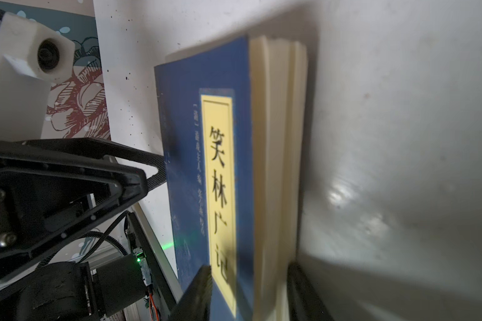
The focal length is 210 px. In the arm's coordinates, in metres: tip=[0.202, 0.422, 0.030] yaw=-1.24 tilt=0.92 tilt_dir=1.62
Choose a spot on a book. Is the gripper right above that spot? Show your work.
Book: pixel (230, 93)
Where the gripper would land: (247, 274)
Error right in the picture ≈ -0.003 m
Error up in the picture ≈ 0.073 m
Picture right, in the arm's axes = (cos(yaw), sin(yaw)) = (cos(-1.24), sin(-1.24)) = (0.325, -0.946)
Picture up, in the arm's axes = (-sin(yaw), cos(yaw)) = (0.946, 0.325)
Move = error right · picture right + error up · picture up = -0.003 · (0.325, -0.946) + 0.073 · (0.946, 0.325) = (0.068, 0.027) m
New position = tip + move = (0.202, 0.422) + (0.068, 0.027) = (0.270, 0.449) m
Length of the move = √(0.068² + 0.027²) = 0.073 m
Lined up (within 0.02 m)? 0.073 ≥ 0.02, so no
